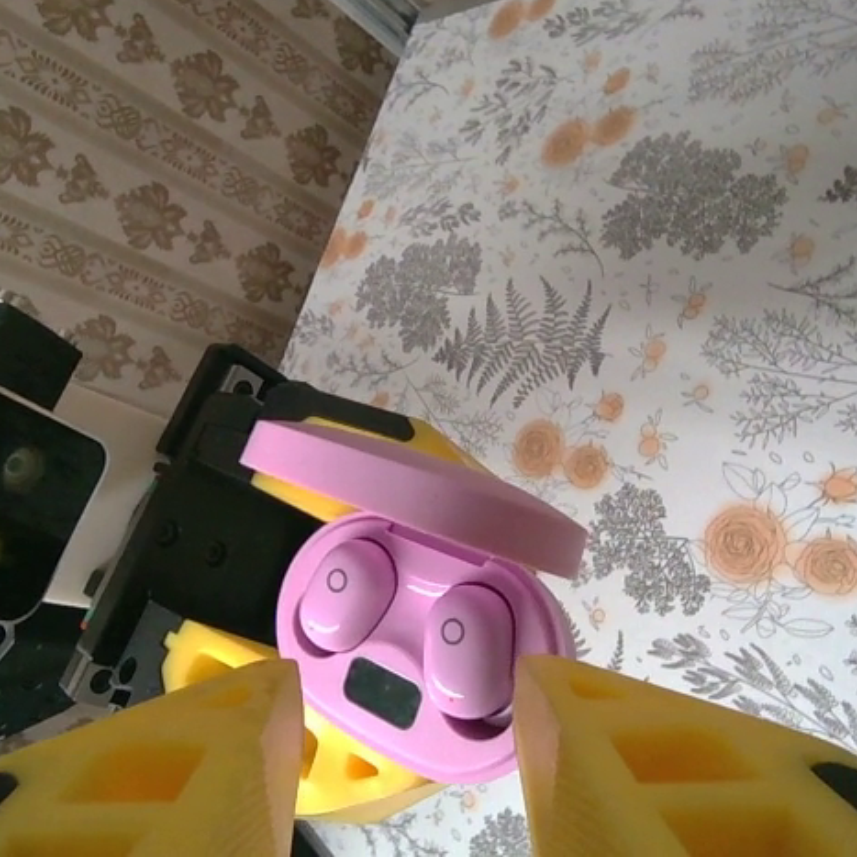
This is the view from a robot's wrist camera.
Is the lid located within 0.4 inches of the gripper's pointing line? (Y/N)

N

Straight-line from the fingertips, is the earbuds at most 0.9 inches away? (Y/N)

N

